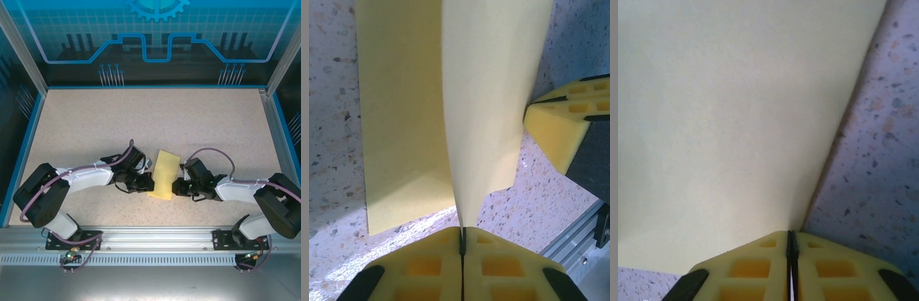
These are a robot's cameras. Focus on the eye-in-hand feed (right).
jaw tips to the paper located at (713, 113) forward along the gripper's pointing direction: 0.8 in
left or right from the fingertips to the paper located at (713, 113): Left
